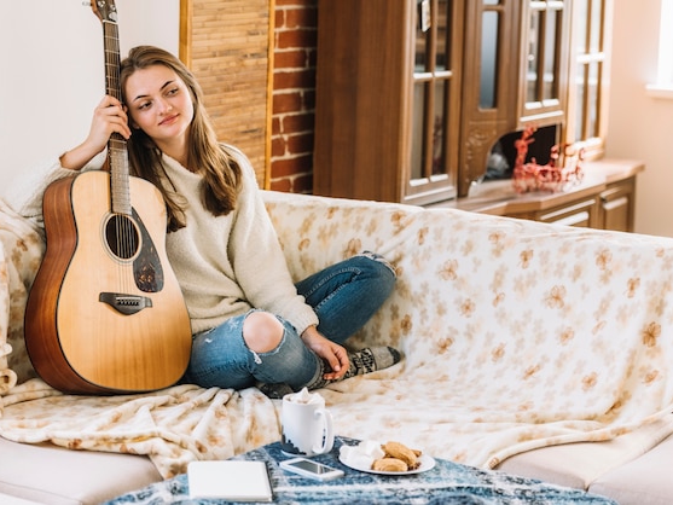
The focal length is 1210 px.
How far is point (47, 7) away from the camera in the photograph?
2987 mm

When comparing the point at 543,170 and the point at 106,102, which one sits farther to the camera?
the point at 543,170

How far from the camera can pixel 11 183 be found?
278 cm

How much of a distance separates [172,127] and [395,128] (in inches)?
45.1

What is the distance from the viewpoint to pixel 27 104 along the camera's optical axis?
9.77ft

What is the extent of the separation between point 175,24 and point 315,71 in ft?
2.36

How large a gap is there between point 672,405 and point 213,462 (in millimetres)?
1062

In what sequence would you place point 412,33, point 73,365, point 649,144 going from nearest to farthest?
point 73,365
point 412,33
point 649,144

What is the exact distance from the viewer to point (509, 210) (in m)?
4.14

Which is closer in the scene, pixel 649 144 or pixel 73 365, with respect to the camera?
pixel 73 365

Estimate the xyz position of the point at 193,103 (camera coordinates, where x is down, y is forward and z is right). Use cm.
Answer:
(-35, 284, -33)

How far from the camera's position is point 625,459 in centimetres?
233

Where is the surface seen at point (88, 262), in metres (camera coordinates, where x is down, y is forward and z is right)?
(0.02, 2.52, -0.52)

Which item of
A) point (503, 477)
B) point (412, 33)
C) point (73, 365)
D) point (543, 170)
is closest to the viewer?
point (503, 477)

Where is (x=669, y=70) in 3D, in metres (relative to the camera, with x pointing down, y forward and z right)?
(-0.79, 5.27, 1.45)

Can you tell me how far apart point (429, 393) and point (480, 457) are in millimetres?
456

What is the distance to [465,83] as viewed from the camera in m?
4.04

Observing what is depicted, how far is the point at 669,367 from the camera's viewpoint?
254cm

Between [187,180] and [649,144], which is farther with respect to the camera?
[649,144]

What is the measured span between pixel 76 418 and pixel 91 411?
0.20 ft

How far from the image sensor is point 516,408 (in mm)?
2599

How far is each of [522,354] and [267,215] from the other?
0.72m

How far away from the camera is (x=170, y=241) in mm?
2778
